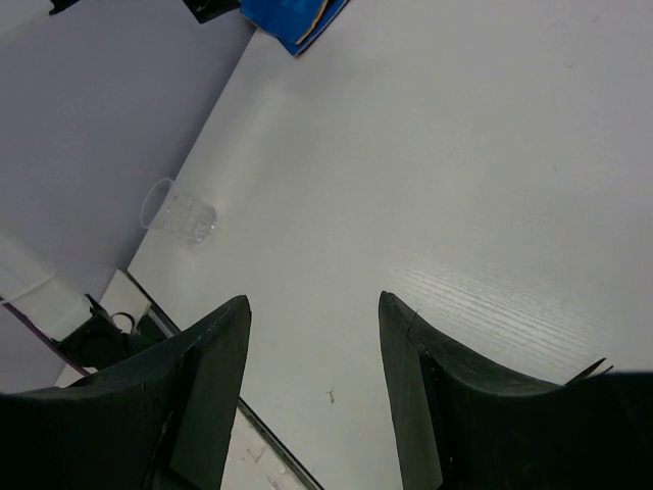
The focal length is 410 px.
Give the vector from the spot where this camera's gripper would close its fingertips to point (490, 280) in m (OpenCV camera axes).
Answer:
(0.142, 0.008, 0.192)

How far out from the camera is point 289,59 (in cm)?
67.9

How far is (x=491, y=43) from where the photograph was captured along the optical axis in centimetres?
42.8

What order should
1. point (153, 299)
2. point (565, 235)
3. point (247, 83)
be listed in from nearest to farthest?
1. point (565, 235)
2. point (153, 299)
3. point (247, 83)

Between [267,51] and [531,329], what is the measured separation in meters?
0.661

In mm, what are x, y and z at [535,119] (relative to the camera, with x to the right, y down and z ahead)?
(190, -117, 367)

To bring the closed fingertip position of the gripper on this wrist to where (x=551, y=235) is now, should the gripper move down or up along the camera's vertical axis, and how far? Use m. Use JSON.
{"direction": "up", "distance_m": 0.029}

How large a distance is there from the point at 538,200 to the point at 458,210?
0.228 ft

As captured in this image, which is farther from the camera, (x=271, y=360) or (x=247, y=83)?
(x=247, y=83)

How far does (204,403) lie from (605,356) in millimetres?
287

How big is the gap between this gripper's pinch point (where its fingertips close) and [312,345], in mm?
296

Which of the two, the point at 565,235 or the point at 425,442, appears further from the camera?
the point at 565,235

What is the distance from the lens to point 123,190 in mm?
782

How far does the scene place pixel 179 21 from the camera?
751 millimetres

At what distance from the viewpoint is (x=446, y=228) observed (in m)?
0.384

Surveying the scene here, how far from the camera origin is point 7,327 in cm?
72.7

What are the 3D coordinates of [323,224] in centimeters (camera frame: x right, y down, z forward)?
(-0.5, -2.9, 48.7)

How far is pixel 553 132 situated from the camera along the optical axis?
0.352 m

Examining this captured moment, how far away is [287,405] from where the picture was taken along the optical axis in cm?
42.4

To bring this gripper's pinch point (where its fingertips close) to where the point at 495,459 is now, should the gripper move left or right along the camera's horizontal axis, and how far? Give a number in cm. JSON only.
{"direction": "right", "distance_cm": 2.7}

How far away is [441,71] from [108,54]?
0.582 metres

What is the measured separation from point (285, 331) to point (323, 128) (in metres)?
0.278

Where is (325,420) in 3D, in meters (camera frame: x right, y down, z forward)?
(-0.002, 0.167, 0.390)

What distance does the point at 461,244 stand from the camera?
1.209 ft

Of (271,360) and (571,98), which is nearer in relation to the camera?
(571,98)

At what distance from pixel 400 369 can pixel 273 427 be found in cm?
36.8

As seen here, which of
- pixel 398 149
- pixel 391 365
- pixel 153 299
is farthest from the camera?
pixel 153 299
